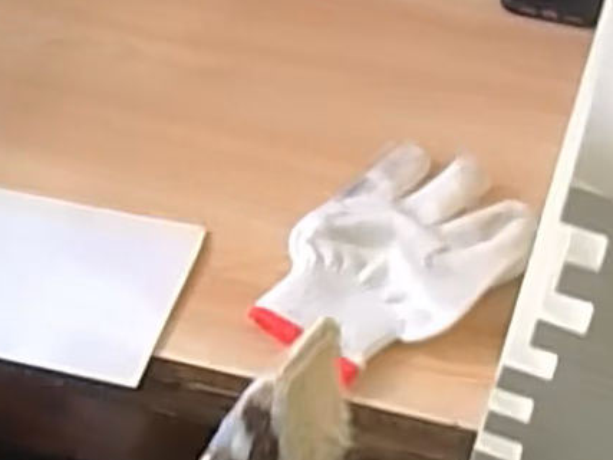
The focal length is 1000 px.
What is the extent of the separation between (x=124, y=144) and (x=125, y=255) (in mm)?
96

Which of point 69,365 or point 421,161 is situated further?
point 421,161

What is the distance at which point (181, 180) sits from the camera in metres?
0.601

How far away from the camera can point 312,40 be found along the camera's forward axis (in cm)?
69.4

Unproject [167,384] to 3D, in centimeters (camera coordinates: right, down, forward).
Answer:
(-7.0, 7.9, 51.6)

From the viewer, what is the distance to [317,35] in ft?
2.287

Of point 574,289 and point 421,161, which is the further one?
point 421,161

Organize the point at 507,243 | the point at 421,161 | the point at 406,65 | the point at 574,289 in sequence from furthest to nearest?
the point at 406,65, the point at 421,161, the point at 507,243, the point at 574,289

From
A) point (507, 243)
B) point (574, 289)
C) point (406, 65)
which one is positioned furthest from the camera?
point (406, 65)

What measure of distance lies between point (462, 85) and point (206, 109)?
172 mm

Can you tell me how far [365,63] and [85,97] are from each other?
18.4 centimetres

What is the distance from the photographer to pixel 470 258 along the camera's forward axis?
49.5cm

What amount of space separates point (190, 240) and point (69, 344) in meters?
0.093

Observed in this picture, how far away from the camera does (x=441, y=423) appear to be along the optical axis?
47.8 centimetres

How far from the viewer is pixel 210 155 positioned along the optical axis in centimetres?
61.8

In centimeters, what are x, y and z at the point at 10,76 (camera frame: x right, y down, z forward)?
(-18.6, -9.7, 66.1)

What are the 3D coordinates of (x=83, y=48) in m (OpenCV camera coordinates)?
(-0.145, -0.120, 0.684)

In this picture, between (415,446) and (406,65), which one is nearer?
(415,446)

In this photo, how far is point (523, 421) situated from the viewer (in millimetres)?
388

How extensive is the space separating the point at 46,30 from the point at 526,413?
45.5cm

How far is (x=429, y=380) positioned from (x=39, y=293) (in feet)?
0.670

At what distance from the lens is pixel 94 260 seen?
54.6 centimetres

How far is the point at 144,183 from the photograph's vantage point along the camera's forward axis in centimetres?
59.8
